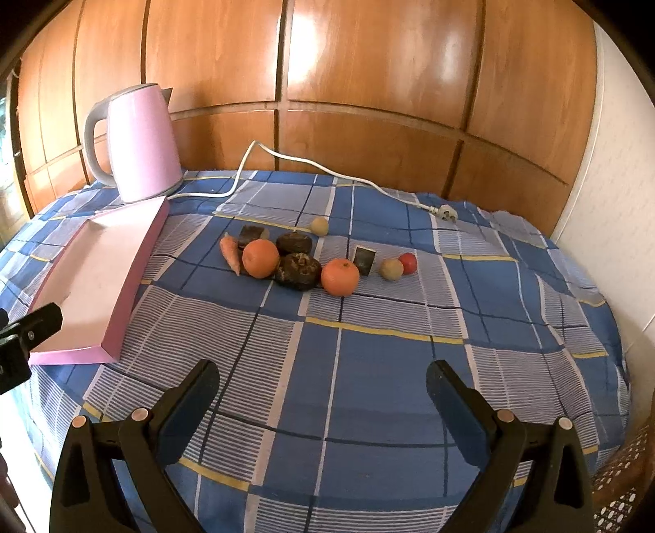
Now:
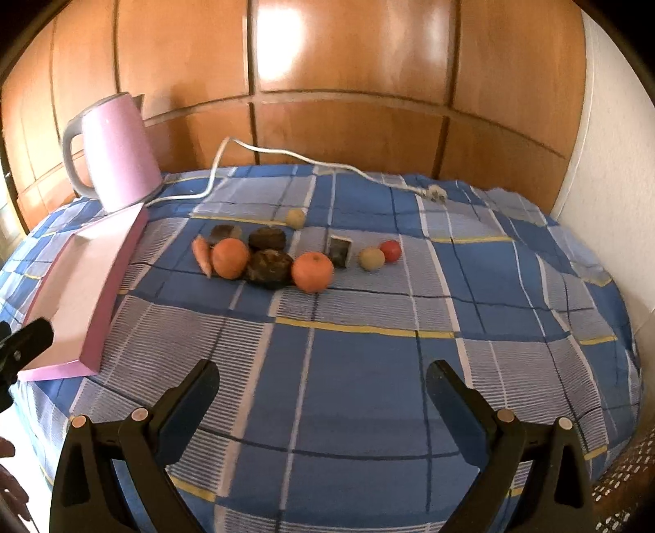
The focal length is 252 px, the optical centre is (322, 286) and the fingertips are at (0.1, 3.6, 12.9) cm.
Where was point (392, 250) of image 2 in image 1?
[409, 263]
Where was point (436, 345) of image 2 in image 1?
[448, 349]
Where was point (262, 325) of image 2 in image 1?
[292, 323]
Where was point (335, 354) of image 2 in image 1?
[361, 353]
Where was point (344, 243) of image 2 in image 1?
[369, 253]
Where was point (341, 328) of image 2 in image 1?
[365, 330]
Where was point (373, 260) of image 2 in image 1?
[393, 270]
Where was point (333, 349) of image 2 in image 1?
[359, 348]
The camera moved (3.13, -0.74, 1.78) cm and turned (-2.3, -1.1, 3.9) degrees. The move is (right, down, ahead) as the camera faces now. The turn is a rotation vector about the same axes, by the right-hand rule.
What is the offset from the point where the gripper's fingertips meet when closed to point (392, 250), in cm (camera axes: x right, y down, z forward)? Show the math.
Same point in image 1: (409, 263)
Lens distortion: too large to triangulate
Estimated depth ≈ 26.7 cm
Right of the camera ≈ 7.7 cm
Down from the camera ≈ -3.9 cm
From the fingertips = (right, down, depth) − fingertips = (7.7, -3.9, 26.7) − (0.1, 3.6, 12.9) = (7.6, -7.5, 13.8) cm
Between the fingers? no
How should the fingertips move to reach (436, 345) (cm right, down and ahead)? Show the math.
Same point in image 1: (448, 349)
Lens distortion: too large to triangulate
Estimated depth ≈ 20.2 cm
Right of the camera ≈ 10.0 cm
Down from the camera ≈ 5.1 cm
From the fingertips = (right, down, depth) − fingertips = (10.0, 5.1, 20.2) − (0.1, 3.6, 12.9) = (9.9, 1.5, 7.3) cm
Between the fingers? no
